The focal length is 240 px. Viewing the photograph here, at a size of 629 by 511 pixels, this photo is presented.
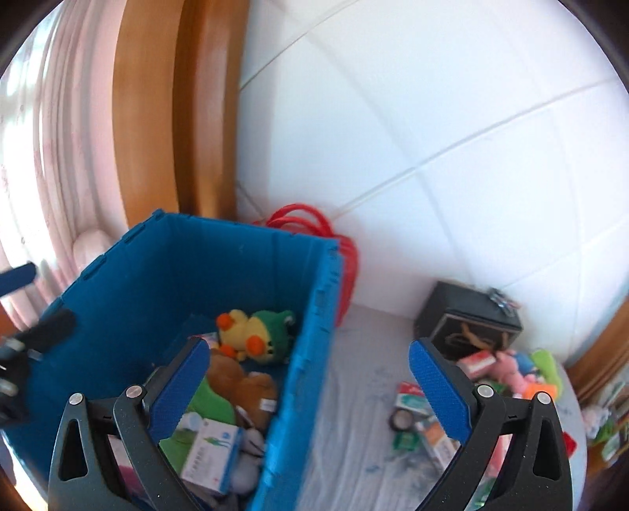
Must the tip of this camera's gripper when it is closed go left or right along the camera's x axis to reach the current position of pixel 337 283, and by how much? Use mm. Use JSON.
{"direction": "right", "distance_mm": 40}

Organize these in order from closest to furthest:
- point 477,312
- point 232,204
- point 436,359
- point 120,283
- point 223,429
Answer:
point 436,359
point 223,429
point 120,283
point 477,312
point 232,204

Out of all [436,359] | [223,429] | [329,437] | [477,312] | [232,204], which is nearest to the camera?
[436,359]

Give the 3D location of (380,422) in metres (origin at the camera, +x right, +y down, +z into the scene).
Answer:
(0.154, 0.340, 0.436)

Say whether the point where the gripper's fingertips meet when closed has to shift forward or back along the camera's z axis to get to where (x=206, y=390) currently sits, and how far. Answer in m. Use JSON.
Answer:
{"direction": "forward", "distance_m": 0.207}

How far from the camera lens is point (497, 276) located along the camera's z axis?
52.6 centimetres

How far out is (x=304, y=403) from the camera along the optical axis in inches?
8.31

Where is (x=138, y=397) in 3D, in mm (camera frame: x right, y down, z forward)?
(-57, 44, 57)

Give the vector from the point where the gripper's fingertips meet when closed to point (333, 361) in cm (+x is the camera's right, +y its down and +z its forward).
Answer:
(5.7, 19.3, 43.1)

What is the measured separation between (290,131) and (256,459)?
665 mm

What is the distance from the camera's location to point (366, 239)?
0.605 meters

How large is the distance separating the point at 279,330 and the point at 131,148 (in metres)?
0.632

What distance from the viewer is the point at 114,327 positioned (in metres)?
0.339

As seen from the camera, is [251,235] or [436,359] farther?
[251,235]

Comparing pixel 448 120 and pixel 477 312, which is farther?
pixel 477 312

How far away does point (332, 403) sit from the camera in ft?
1.545

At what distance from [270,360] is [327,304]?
25.0 cm

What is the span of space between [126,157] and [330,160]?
583mm

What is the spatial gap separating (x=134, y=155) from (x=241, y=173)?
1.073ft

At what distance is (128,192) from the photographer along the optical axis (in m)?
0.570

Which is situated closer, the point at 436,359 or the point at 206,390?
the point at 436,359

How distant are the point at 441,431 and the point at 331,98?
0.743 metres

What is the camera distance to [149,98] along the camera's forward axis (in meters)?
0.380

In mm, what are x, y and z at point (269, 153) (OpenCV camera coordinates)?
(-101, -284, 551)

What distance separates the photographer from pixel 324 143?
500mm

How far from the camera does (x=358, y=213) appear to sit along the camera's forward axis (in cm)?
57.3

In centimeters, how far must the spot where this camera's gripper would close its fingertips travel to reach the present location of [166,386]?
8.1
